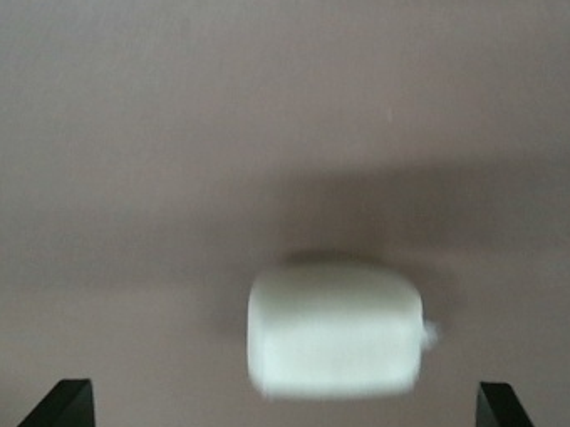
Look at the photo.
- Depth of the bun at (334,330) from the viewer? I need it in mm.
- 224 millimetres, roughly.
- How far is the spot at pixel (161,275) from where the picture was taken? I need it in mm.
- I'd say 268 millimetres.
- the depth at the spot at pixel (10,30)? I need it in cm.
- About 23 centimetres from the camera.
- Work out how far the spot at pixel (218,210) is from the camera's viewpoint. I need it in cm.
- Estimated at 25 centimetres.
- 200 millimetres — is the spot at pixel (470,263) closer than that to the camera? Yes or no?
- no
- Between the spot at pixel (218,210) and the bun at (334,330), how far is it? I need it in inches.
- That's roughly 3 inches.
